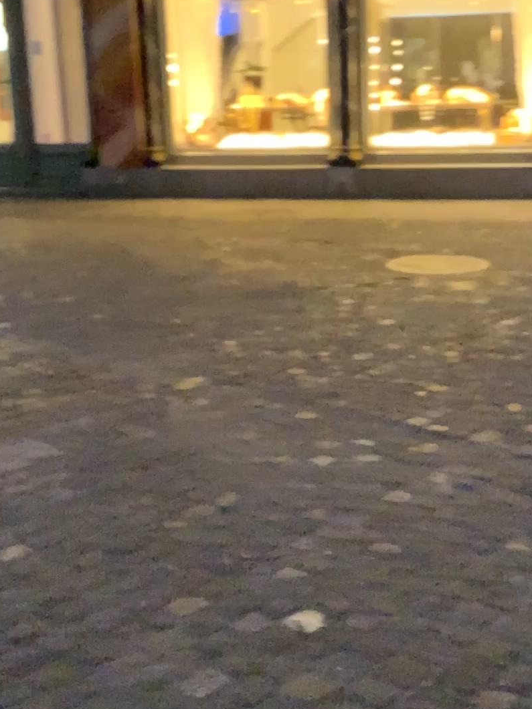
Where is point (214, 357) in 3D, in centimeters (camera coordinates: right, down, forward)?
(-23, 1, 495)

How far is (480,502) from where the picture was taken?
10.7ft

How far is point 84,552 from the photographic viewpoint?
9.87 ft

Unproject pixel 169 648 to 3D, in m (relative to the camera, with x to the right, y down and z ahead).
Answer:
(-0.22, 0.67, 2.49)

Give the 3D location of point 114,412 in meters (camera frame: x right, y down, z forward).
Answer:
(-0.58, 0.22, 4.22)

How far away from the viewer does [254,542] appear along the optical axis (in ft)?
9.96

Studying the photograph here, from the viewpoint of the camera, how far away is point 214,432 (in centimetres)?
397

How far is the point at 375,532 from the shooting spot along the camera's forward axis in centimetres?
308

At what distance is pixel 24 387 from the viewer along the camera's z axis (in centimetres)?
456

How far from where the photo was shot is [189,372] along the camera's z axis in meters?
4.73

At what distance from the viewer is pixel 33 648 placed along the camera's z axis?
2.52 m

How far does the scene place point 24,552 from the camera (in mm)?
3020
